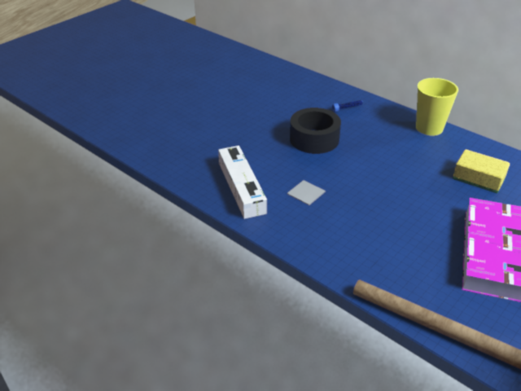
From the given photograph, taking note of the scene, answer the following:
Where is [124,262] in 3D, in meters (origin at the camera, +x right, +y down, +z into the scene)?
(-0.521, 0.257, 2.250)

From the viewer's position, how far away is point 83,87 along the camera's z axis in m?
1.464

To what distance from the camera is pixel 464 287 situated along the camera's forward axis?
94.5 cm

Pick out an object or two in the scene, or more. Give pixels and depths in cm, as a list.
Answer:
- sponge [480,171]: 112.5 cm

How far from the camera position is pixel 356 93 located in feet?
4.702

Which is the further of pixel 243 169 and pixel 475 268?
pixel 243 169

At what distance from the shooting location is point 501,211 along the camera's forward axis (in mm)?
1041

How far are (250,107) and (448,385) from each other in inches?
43.26

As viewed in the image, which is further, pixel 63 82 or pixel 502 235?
pixel 63 82

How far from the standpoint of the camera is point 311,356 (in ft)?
6.295

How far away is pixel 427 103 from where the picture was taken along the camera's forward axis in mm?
1235

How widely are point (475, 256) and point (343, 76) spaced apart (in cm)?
103.3

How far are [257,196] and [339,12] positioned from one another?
35.89 inches

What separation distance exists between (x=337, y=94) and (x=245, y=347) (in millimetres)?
940

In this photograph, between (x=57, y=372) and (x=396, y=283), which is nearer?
(x=396, y=283)

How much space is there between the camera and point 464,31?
1.528m

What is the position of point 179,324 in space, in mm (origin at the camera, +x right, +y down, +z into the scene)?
(-278, 443, 2022)

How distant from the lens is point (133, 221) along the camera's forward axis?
7.983 ft
